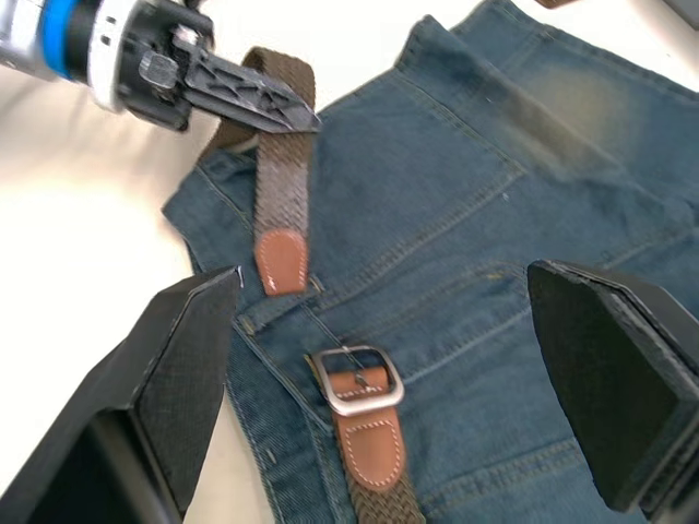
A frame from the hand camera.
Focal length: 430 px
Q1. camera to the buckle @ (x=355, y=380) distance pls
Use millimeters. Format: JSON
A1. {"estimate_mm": 229}

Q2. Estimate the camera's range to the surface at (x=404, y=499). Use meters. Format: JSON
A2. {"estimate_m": 0.204}

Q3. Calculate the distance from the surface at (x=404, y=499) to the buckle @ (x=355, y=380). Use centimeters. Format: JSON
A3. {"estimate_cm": 6.1}

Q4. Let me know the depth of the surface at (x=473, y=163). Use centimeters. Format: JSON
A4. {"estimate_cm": 34.9}

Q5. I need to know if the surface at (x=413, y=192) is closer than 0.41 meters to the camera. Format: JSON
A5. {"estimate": true}

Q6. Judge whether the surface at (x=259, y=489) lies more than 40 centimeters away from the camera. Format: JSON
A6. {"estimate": false}

